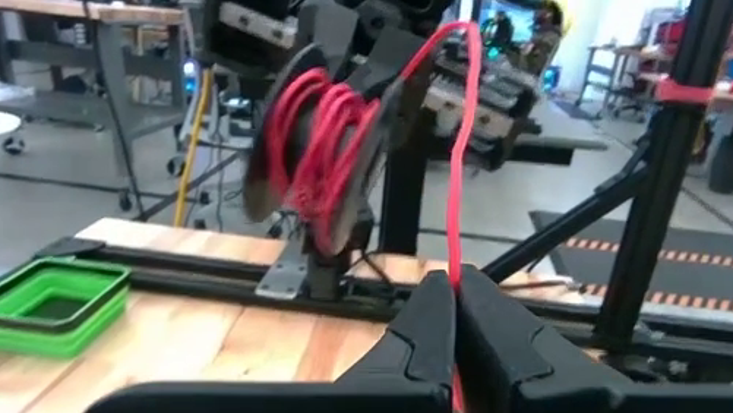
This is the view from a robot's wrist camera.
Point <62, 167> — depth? roughly 2.995 m
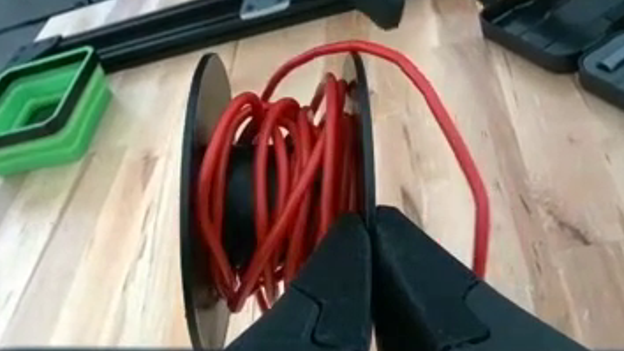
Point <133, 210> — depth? roughly 0.445 m
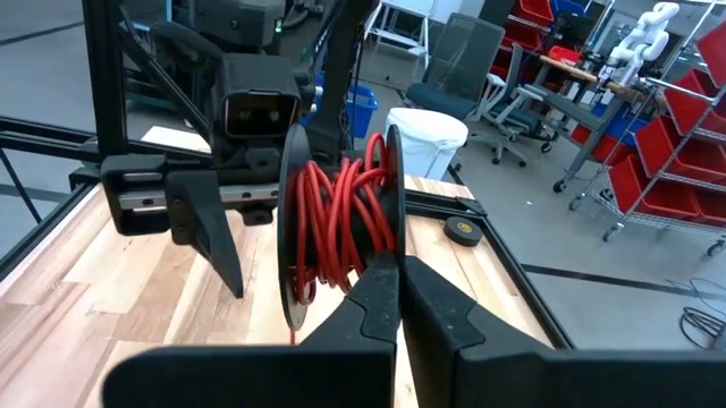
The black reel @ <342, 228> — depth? roughly 0.121 m
